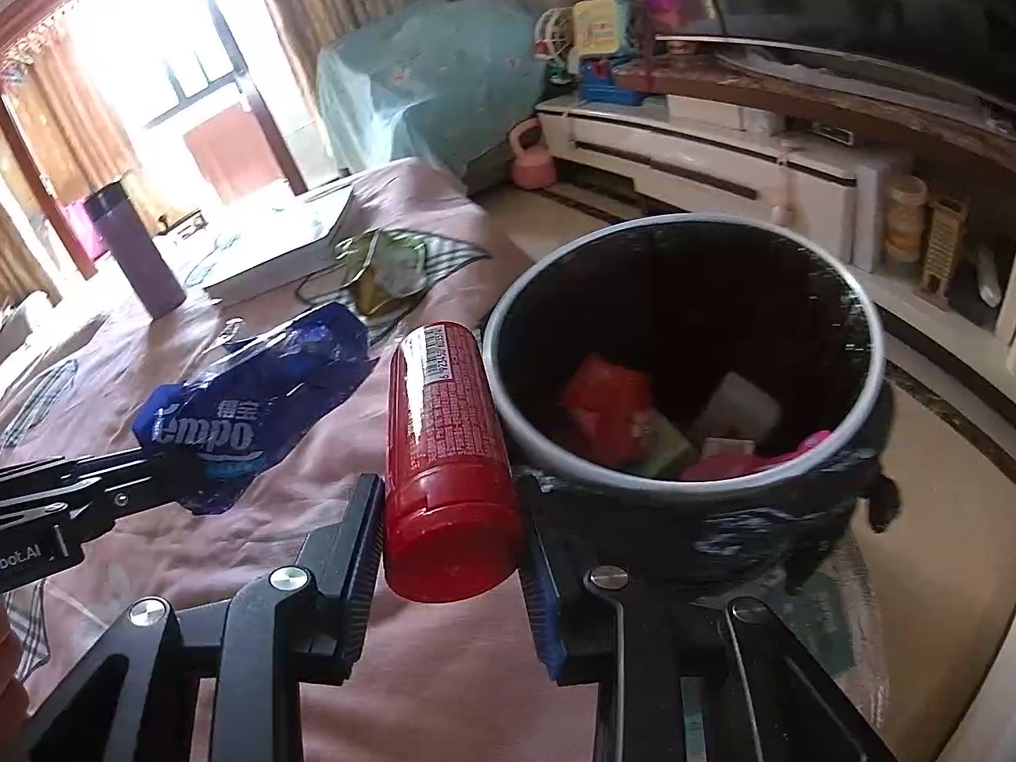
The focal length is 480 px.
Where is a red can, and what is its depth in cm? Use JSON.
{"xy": [452, 516], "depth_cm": 9.1}
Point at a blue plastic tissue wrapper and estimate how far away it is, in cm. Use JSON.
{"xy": [248, 411], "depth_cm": 17.4}
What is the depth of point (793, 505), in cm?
12.5
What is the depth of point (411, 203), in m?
0.522
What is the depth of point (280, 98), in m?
2.196
